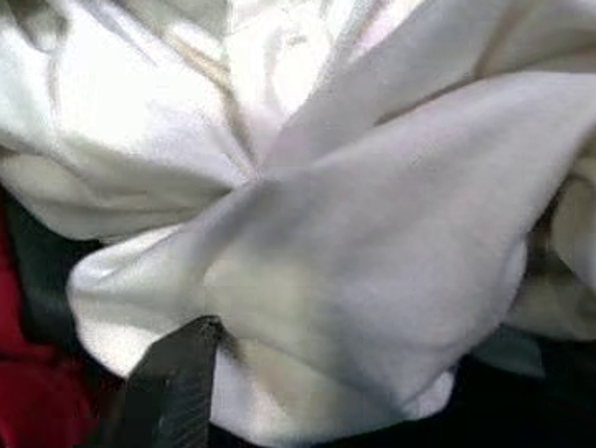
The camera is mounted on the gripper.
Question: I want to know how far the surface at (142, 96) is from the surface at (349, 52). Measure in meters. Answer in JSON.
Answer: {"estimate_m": 0.036}

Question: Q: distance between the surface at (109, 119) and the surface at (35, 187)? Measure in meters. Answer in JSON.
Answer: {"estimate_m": 0.028}

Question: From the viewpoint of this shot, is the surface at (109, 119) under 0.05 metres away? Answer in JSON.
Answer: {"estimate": false}

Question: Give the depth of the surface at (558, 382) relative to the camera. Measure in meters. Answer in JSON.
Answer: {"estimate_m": 0.089}

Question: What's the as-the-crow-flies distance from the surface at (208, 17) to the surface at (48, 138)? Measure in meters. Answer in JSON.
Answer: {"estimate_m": 0.037}

